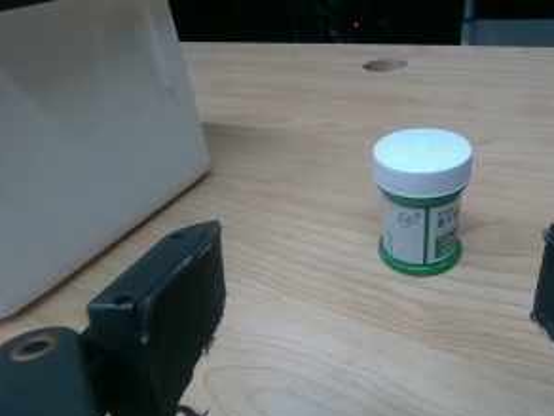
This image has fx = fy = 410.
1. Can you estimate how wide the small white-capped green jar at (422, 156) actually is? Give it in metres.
About 0.031 metres.
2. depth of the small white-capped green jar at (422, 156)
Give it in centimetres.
About 16.4 centimetres.
